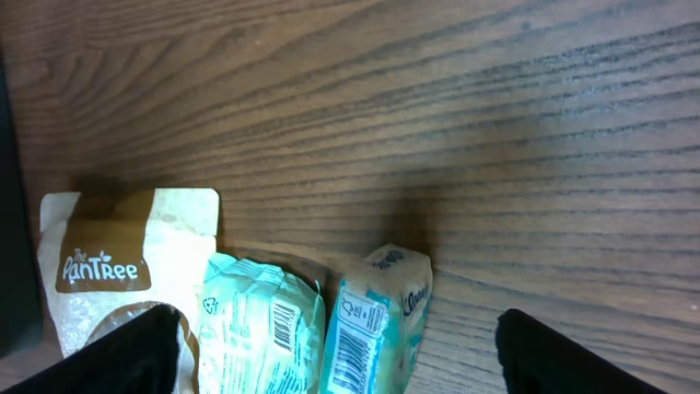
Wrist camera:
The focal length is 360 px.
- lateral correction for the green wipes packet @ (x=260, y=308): left by 4 cm
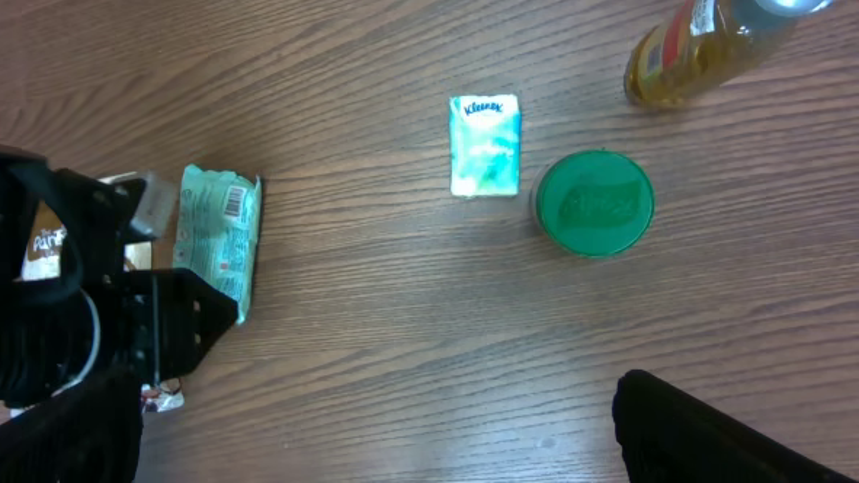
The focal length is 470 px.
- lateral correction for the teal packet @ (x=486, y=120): right by 7 cm
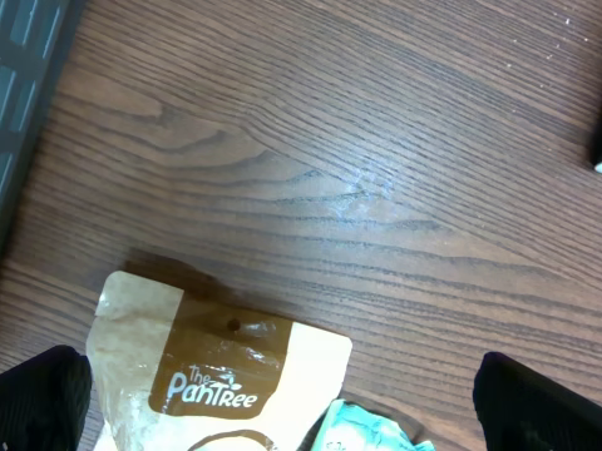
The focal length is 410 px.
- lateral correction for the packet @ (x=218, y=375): left by 3 cm
